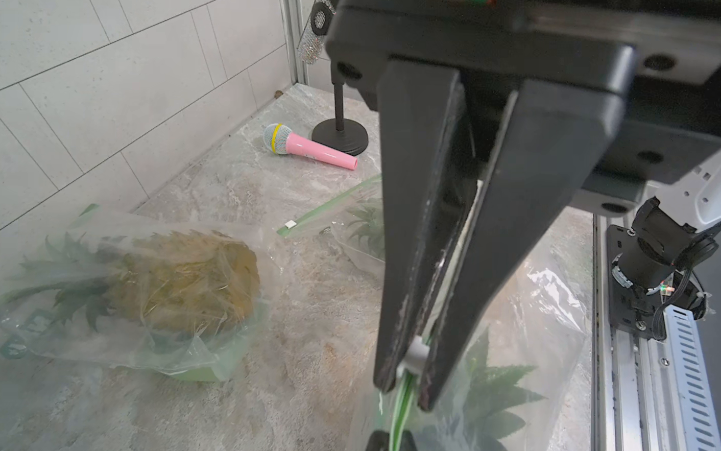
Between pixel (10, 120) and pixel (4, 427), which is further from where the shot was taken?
Pixel (10, 120)
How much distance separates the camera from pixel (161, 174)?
62.8 cm
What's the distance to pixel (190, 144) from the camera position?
66.4 cm
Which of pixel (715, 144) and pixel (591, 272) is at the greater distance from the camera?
Pixel (591, 272)
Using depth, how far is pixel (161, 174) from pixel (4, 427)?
37.5 cm
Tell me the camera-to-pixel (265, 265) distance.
50.2 cm
